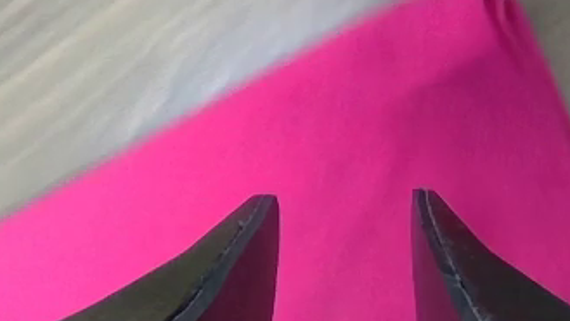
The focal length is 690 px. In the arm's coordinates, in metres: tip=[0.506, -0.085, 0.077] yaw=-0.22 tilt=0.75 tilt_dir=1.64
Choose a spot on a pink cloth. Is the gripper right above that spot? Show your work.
Pink cloth: pixel (435, 96)
Going straight down, the gripper lands at: (392, 162)
Offset right in the picture ≈ 0.012 m
Offset up in the picture ≈ 0.019 m
Picture right, in the arm's axes = (cos(yaw), sin(yaw)) = (cos(-0.22), sin(-0.22)) = (0.976, -0.218)
Picture up, in the arm's axes = (-sin(yaw), cos(yaw)) = (0.218, 0.976)
Move = offset right × picture right + offset up × picture up = 0.012 × (0.976, -0.218) + 0.019 × (0.218, 0.976) = (0.016, 0.016) m
Target = tip + move = (0.506, -0.085) + (0.016, 0.016) = (0.522, -0.069) m
Distance to move = √(0.016² + 0.016²) = 0.023 m
Lined up (within 0.02 m)? 0.023 ≥ 0.02, so no
